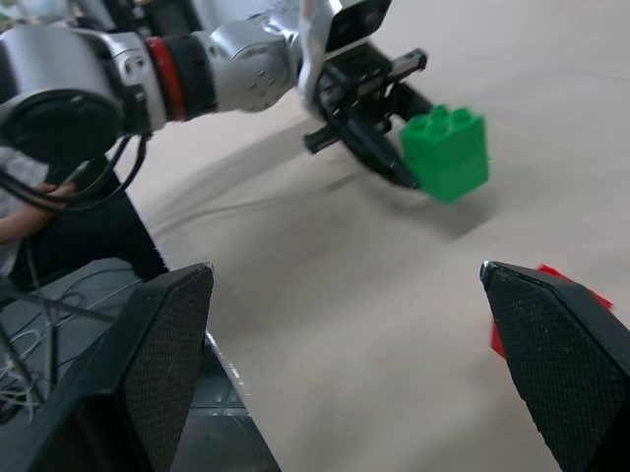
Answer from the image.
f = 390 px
Query: Judging by the image, how wide do you think the small green studded plastic cube is?
A) 4.5 cm
B) 3.1 cm
Result: A
Query: Give me the range from the camera to the small green studded plastic cube.
A) 68.7 cm
B) 10.9 cm
C) 37.2 cm
D) 20.2 cm
Result: D
